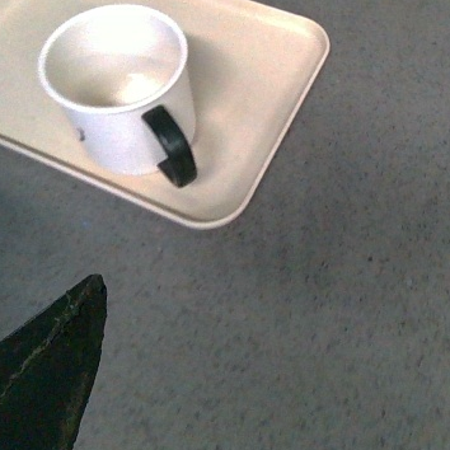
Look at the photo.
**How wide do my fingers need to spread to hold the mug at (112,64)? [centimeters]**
8.1 centimetres.

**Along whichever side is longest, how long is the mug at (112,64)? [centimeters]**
11.6 centimetres.

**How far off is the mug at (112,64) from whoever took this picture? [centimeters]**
37.2 centimetres.

